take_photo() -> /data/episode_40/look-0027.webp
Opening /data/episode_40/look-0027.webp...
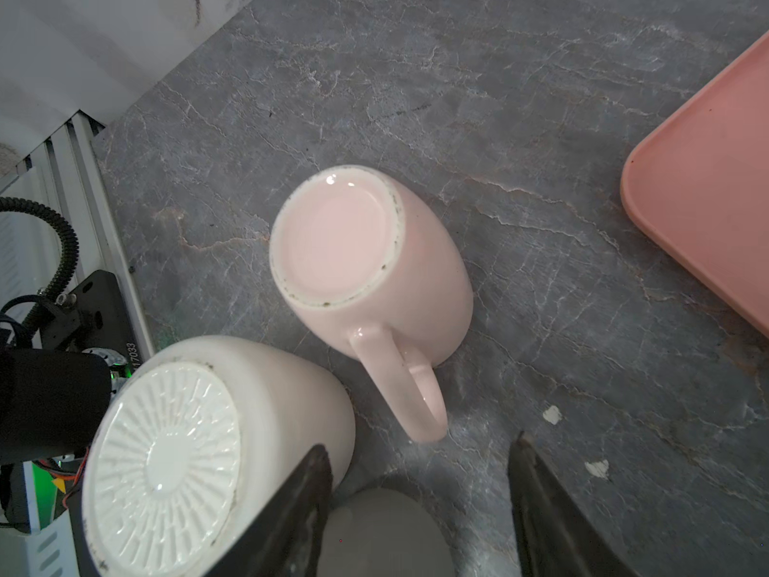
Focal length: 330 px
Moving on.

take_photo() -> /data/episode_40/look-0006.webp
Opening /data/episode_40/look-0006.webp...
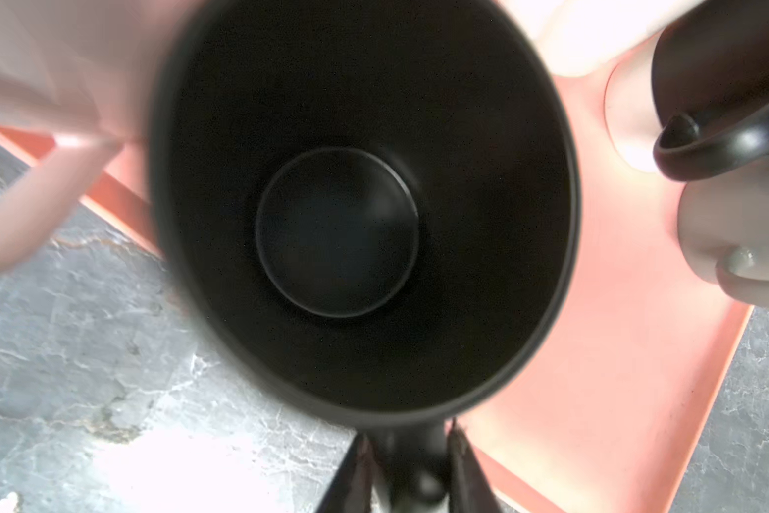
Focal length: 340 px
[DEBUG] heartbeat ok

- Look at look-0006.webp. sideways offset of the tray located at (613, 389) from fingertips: 12.5 centimeters right
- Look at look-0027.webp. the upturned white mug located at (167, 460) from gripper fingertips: 10.0 centimeters
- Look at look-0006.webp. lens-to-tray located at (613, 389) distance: 20.0 centimeters
